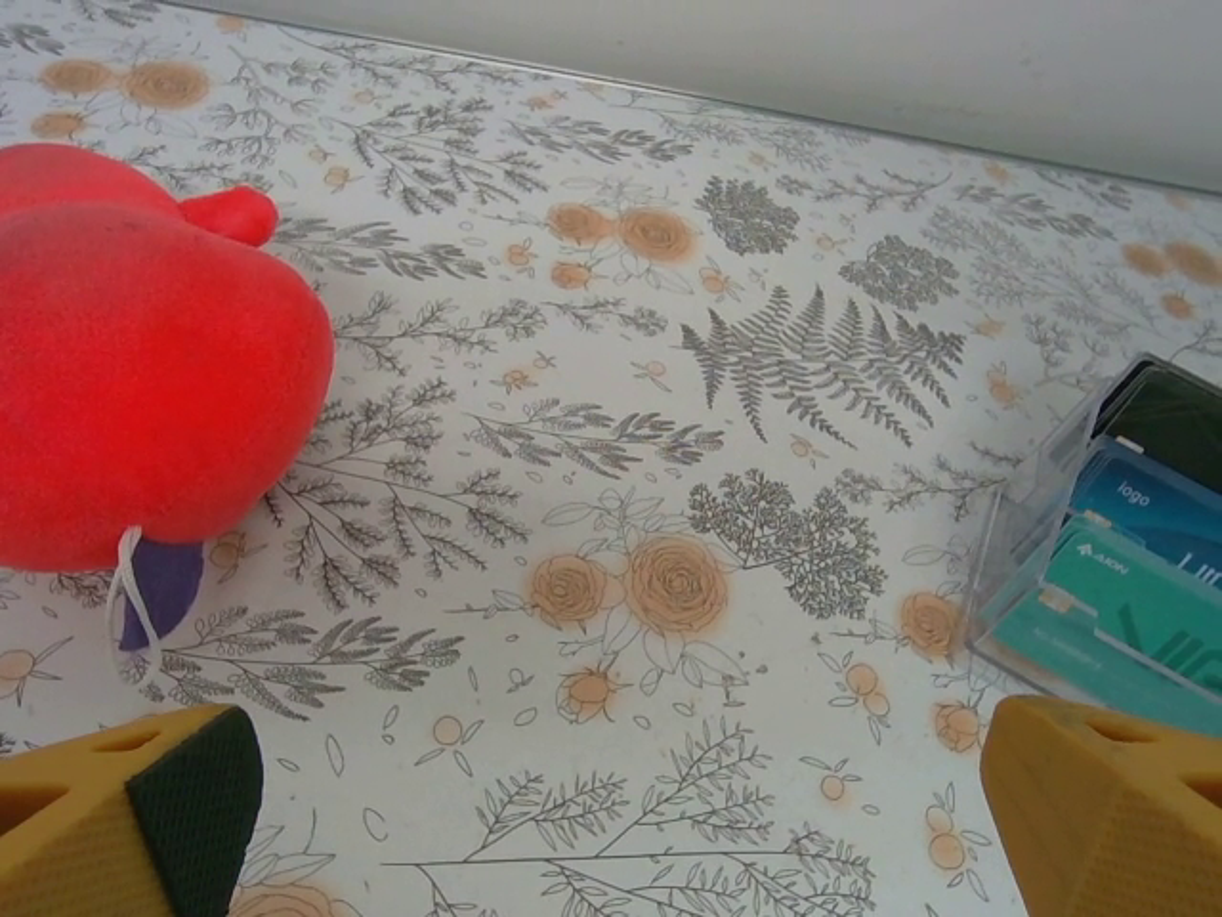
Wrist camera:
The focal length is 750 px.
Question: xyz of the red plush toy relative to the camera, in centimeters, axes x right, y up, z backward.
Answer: (-11.2, 2.7, -19.2)

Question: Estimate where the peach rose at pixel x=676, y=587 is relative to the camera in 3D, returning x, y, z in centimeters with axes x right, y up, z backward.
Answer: (2.8, -4.9, -28.8)

